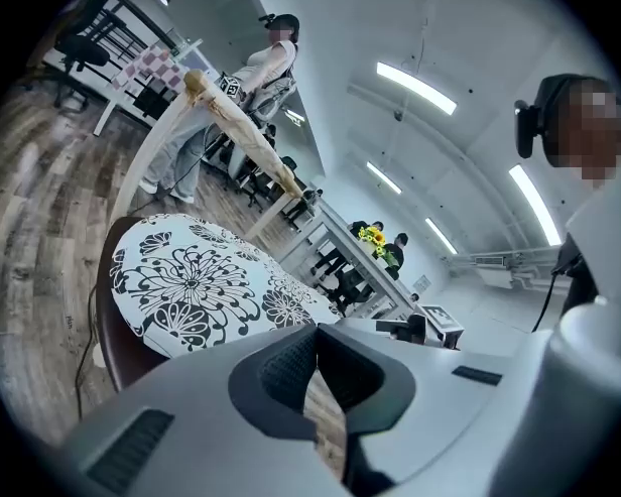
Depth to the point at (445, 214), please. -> Estimated at 3316 millimetres.
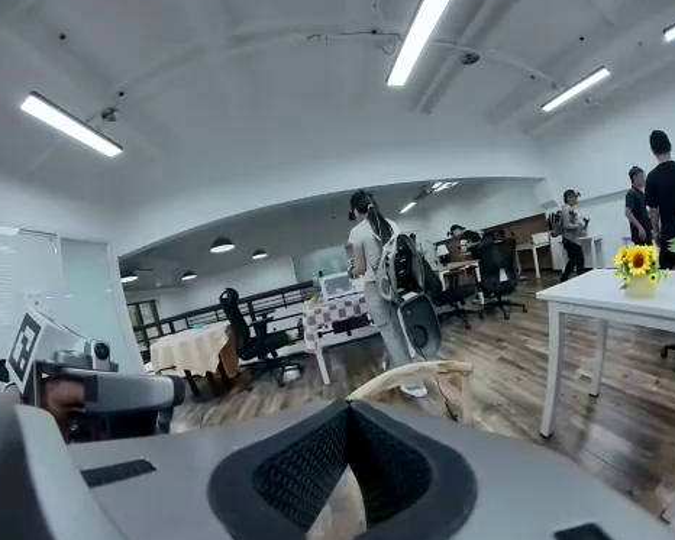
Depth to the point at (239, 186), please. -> Estimated at 3187 millimetres.
